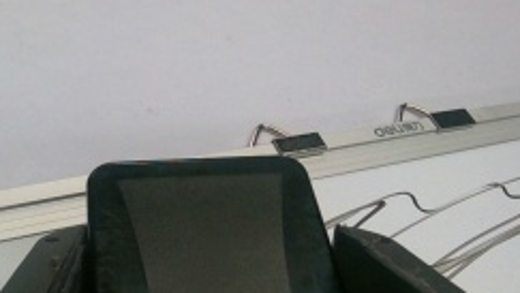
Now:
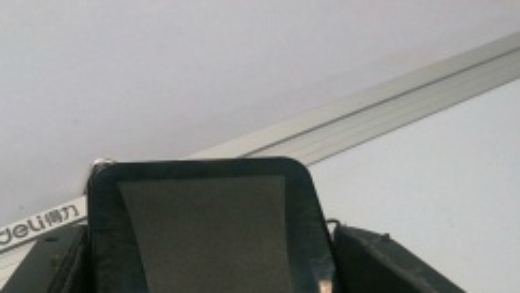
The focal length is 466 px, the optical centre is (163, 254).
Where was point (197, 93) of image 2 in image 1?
[457, 73]
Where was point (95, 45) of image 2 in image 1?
[377, 27]
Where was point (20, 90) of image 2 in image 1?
[331, 47]
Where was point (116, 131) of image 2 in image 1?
[406, 88]
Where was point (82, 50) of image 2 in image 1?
[368, 28]
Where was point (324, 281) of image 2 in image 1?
moved
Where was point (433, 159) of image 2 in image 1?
out of view
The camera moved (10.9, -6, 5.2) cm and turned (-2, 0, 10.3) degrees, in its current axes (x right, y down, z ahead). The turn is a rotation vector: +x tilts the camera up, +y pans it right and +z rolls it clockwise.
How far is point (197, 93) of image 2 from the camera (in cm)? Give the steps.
Match in image 1: (457, 73)
Lens distortion: small
With the camera's turn undone = (457, 73) rotated by (2, 0, -10.3) degrees = (423, 3)
Parallax in x = 423 - 197 = 226 px
Pixels from centre = 423 - 163 = 260 px
Depth = (focal length * move right - pixels from centre * move ahead) / parallax = (466 * 10.9 - 260 * 5.2) / 226 = (5079.4 - 1352) / 226 = 3727.4 / 226 = 16.5 cm
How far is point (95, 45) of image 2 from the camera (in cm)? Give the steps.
Match in image 1: (377, 27)
Lens distortion: small
With the camera's turn undone = (377, 27) rotated by (2, 0, -10.3) degrees = (335, -29)
Parallax in x = 335 - 95 = 240 px
Pixels from centre = 335 - 163 = 172 px
Depth = (focal length * move right - pixels from centre * move ahead) / parallax = (466 * 10.9 - 172 * 5.2) / 240 = (5079.4 - 894.4) / 240 = 4185 / 240 = 17.4 cm
